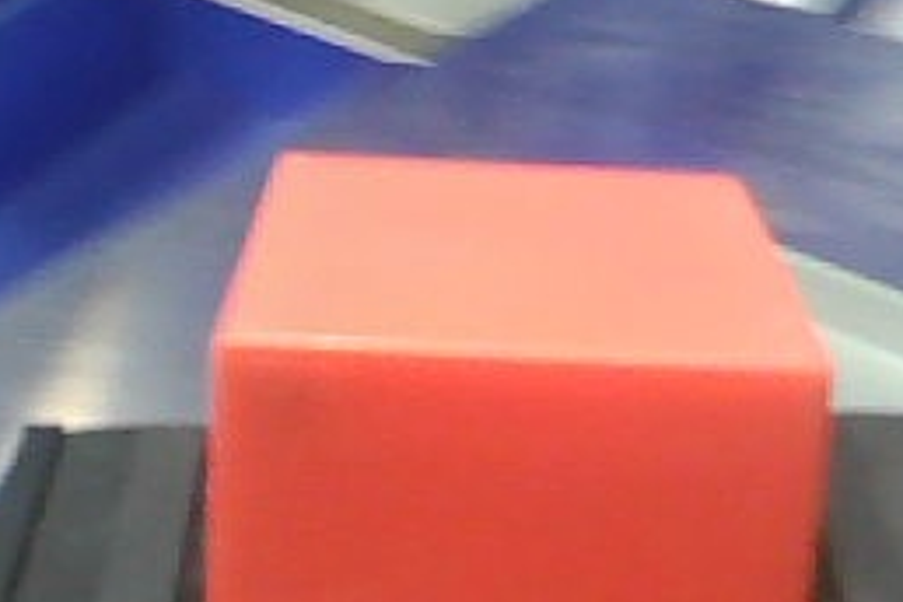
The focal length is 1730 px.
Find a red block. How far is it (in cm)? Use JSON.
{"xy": [516, 439], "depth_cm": 9.7}
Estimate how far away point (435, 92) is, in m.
0.63
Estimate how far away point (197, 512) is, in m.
0.11
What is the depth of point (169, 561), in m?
0.10
